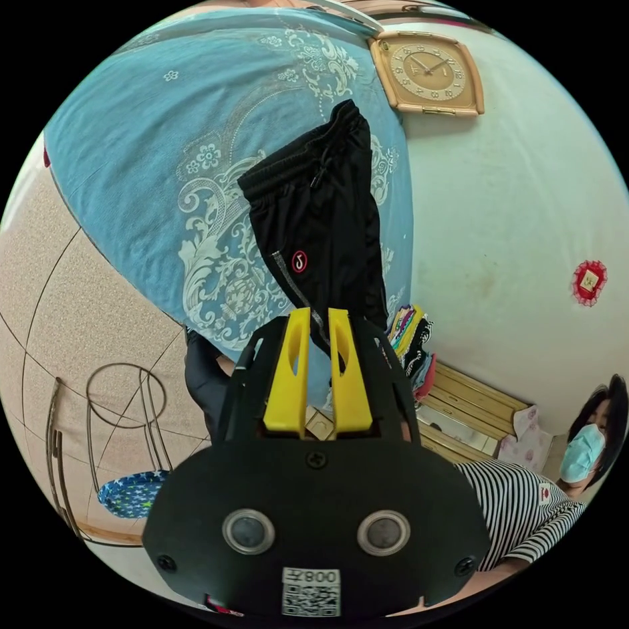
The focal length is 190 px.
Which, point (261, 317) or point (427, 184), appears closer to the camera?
point (261, 317)

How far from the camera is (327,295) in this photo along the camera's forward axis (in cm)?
54.6

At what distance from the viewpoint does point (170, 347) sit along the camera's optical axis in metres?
0.776

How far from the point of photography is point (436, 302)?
4.015ft

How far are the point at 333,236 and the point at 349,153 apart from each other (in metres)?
0.234

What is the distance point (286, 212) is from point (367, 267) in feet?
1.390

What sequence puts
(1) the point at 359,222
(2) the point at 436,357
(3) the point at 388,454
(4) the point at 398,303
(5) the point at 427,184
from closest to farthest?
(3) the point at 388,454 → (1) the point at 359,222 → (5) the point at 427,184 → (4) the point at 398,303 → (2) the point at 436,357

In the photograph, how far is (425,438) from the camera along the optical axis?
133.5 cm

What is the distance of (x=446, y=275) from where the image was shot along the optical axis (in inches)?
39.98

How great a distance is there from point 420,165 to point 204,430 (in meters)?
2.103

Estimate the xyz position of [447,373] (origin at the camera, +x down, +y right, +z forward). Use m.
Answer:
(0.609, 1.370, 1.583)

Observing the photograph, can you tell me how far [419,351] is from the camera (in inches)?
42.03

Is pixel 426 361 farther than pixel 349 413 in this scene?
Yes

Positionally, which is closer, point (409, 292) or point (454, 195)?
point (454, 195)

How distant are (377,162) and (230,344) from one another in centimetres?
73.5

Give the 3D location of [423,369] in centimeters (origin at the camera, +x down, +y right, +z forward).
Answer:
(45.1, 89.1, 134.0)

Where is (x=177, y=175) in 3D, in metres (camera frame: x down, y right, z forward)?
(-0.208, -0.206, 0.189)

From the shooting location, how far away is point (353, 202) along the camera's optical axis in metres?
0.480

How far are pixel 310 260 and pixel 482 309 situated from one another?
1.245m

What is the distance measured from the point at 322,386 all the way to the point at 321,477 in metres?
0.759

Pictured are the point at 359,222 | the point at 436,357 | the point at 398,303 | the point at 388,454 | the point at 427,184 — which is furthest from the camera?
the point at 436,357

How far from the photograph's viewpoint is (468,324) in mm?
1124

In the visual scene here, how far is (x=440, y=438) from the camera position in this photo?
127.3 centimetres
